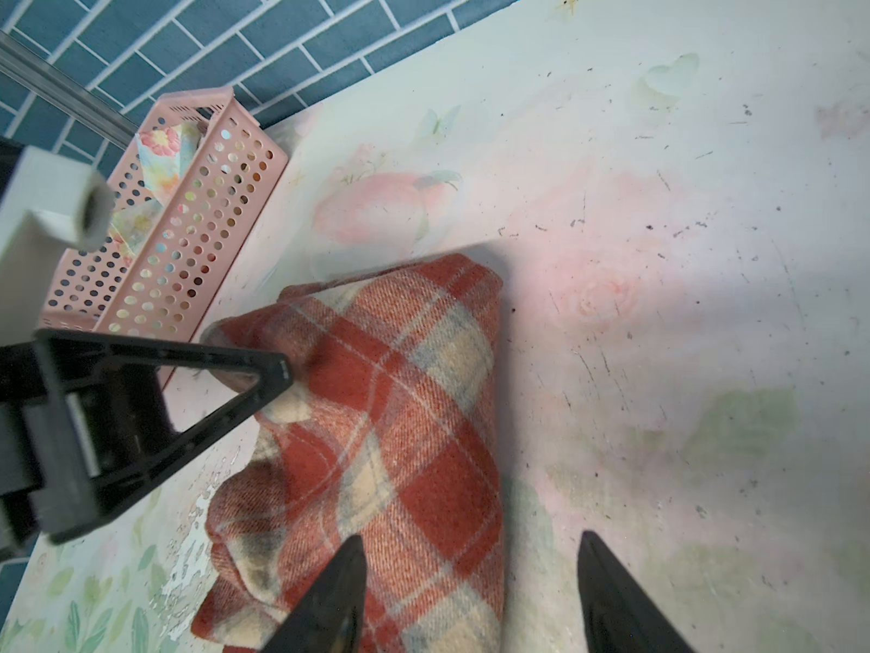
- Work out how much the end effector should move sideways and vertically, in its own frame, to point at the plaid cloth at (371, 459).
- left by 4.7 cm / down by 5.3 cm
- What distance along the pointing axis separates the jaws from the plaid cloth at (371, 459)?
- 8.7 cm
